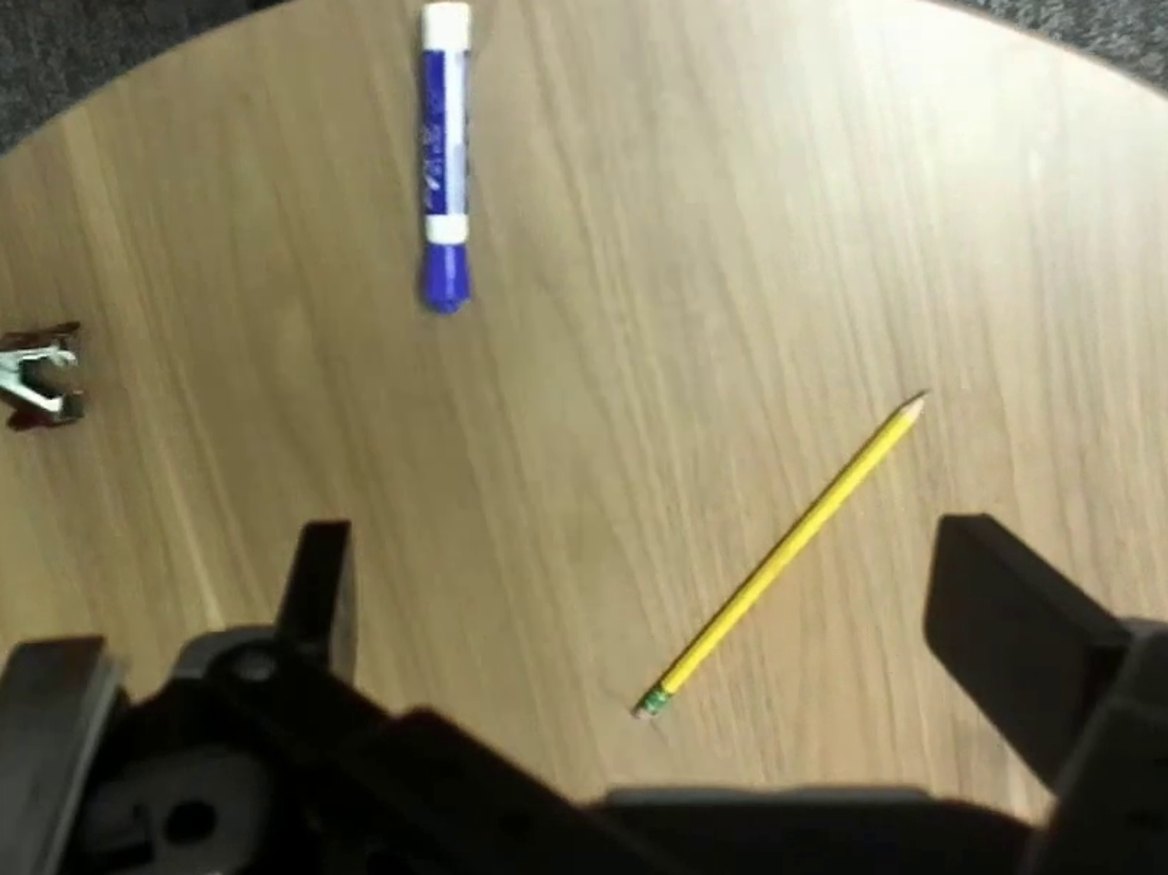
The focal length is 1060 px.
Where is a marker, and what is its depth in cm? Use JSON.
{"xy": [448, 16], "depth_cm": 42.7}
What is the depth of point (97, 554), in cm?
52.4
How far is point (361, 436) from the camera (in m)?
0.487
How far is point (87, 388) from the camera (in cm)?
50.6
